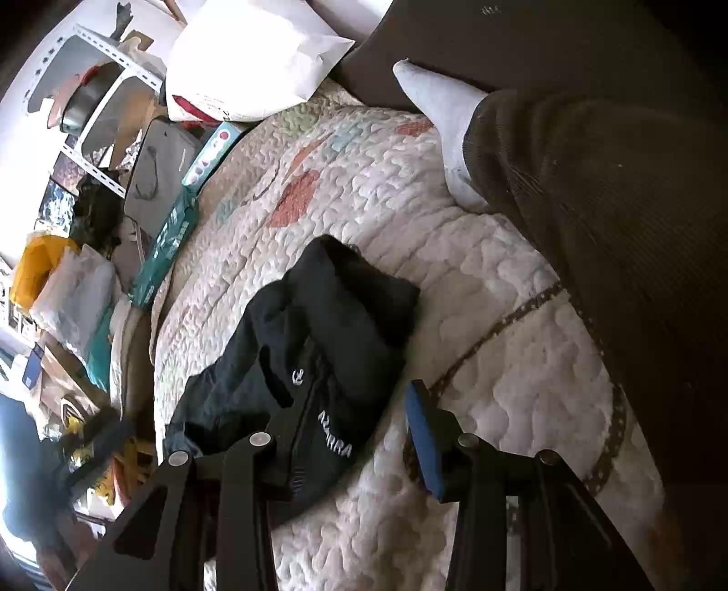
Operator: For point (171, 212) and the white sock at (442, 109), whose distance to the camera is larger?
Robot: point (171, 212)
Operator: Which is more close to camera, point (539, 440) or the quilted bedspread at (478, 296)?
Robot: point (539, 440)
Operator: Between the black pants at (328, 328) and the quilted bedspread at (478, 296), what's the distance? No need to be exact.
Robot: 0.08 meters
Operator: What's the camera's distance to the teal box at (169, 241)? No need to be exact.
Robot: 0.52 meters
